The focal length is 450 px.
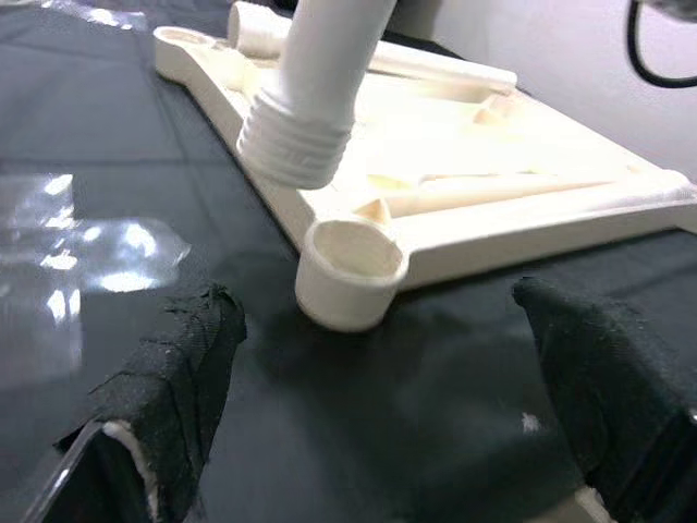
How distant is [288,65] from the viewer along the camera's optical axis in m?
0.155

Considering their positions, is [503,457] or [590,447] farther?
[503,457]

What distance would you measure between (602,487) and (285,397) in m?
0.128

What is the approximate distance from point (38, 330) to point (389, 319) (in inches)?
6.08

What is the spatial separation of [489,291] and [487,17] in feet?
2.821

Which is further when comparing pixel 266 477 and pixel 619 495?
pixel 266 477

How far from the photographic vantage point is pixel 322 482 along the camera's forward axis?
6.22 inches

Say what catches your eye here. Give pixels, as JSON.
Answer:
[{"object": "socket", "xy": [349, 256]}]

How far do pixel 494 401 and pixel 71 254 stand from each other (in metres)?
0.212

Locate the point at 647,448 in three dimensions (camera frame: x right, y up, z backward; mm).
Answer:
(43, -27, -63)

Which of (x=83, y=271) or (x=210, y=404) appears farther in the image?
(x=83, y=271)

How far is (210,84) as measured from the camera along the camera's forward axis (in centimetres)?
34.0

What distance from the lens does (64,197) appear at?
23.9 centimetres

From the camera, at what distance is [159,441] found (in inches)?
2.46

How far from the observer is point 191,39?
1.272 ft

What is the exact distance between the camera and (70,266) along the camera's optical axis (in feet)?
0.669

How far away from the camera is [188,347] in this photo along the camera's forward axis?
71 millimetres

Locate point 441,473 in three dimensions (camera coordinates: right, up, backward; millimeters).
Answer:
(36, -84, -174)
